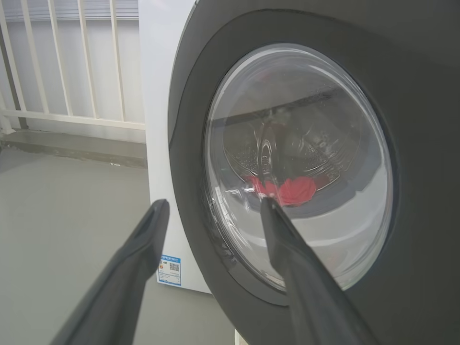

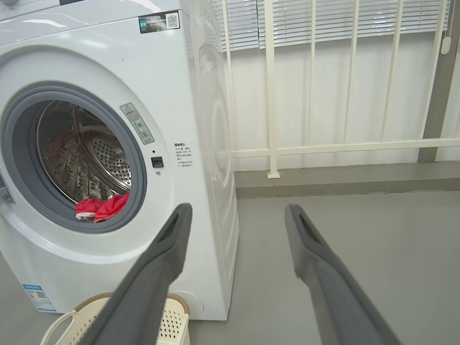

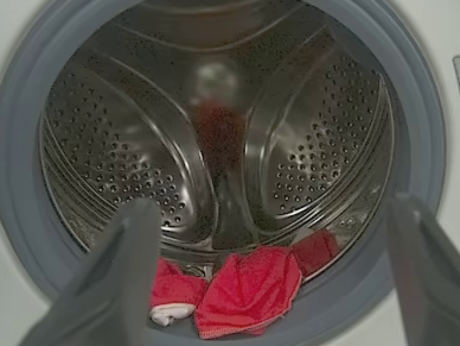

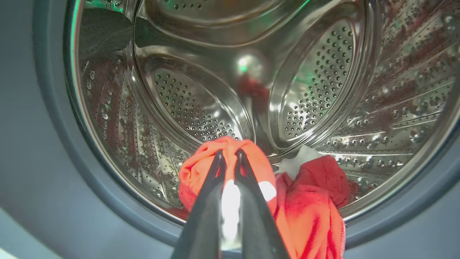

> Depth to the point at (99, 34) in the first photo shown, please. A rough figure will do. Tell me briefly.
Roughly 90 centimetres from the viewpoint.
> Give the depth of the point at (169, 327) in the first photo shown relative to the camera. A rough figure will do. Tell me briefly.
Close to 54 centimetres.
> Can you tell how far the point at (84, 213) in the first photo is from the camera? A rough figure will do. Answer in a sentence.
It's 87 centimetres away.
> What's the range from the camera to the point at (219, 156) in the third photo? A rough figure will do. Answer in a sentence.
It's roughly 76 centimetres from the lens.
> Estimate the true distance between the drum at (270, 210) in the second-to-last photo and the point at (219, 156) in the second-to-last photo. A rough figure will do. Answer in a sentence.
It comes to 10 centimetres.
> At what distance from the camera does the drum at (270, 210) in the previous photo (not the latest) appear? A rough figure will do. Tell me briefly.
Roughly 75 centimetres.
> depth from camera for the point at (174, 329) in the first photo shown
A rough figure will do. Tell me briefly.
Somewhere near 53 centimetres.
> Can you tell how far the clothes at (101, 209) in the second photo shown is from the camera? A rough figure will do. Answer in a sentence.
I'd estimate 56 centimetres.
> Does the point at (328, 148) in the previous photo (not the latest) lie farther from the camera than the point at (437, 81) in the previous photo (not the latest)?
Yes.
